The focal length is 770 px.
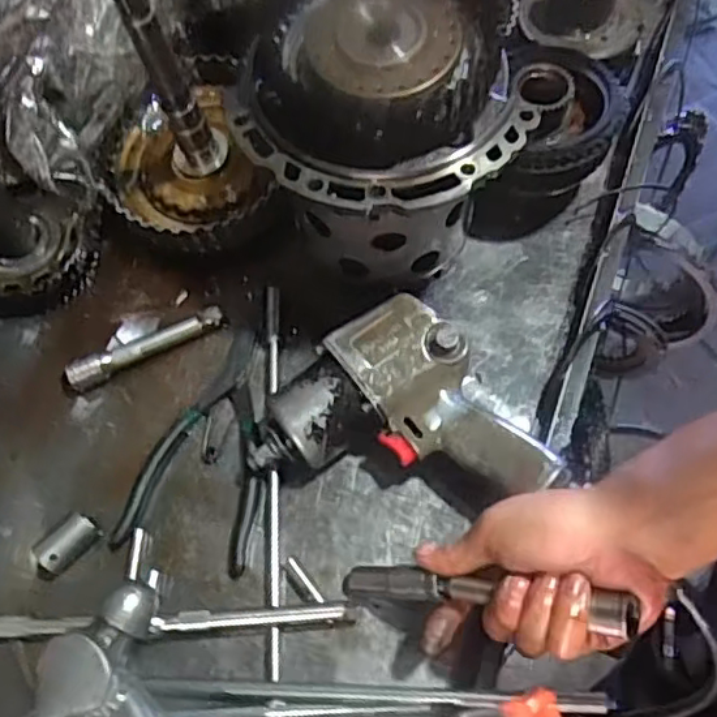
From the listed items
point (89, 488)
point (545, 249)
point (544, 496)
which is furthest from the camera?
point (545, 249)

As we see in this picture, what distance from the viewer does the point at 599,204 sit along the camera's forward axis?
2.057ft

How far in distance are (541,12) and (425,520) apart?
1.443 feet

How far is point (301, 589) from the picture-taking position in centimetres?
51.7

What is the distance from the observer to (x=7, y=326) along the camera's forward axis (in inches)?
25.37

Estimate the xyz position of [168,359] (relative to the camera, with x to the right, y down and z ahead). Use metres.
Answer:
(-0.152, 0.001, 0.615)

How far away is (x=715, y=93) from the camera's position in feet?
5.494

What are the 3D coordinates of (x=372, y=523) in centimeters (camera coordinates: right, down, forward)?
(1.0, 11.6, 54.0)

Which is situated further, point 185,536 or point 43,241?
point 43,241

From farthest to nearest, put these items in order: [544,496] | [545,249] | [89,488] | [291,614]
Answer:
[545,249] > [89,488] > [291,614] > [544,496]

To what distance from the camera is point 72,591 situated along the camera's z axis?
0.523 metres

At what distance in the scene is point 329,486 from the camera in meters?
0.554

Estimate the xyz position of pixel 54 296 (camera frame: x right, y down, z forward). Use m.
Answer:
(-0.245, -0.050, 0.618)

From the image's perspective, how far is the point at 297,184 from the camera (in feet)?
1.569

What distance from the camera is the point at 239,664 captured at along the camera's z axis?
499mm

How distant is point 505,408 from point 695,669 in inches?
8.76

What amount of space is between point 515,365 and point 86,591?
1.135ft

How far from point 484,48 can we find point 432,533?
1.070 ft

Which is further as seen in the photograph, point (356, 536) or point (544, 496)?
point (356, 536)

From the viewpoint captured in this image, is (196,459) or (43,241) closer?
(196,459)

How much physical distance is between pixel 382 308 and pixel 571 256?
18.3 cm

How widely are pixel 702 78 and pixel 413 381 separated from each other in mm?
1497

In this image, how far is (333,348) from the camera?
1.734 ft
